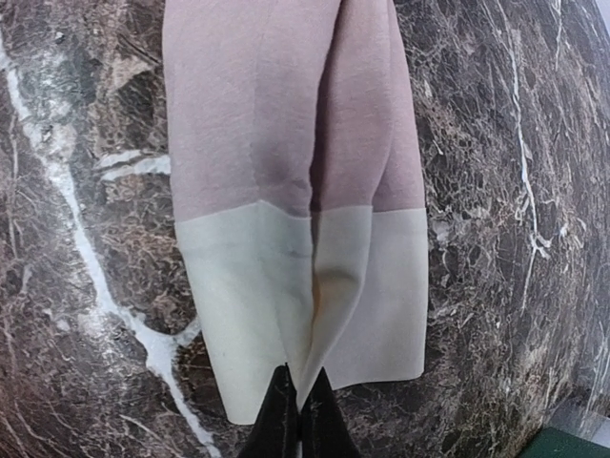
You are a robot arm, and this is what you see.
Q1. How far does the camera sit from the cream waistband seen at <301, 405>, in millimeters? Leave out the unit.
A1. 75

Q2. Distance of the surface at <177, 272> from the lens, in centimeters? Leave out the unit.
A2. 10.9

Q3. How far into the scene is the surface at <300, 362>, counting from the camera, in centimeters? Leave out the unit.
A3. 9.1

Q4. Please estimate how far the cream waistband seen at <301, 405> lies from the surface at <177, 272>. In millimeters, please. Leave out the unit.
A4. 62

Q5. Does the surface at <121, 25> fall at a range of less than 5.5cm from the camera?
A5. no

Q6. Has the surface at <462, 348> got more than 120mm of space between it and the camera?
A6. yes

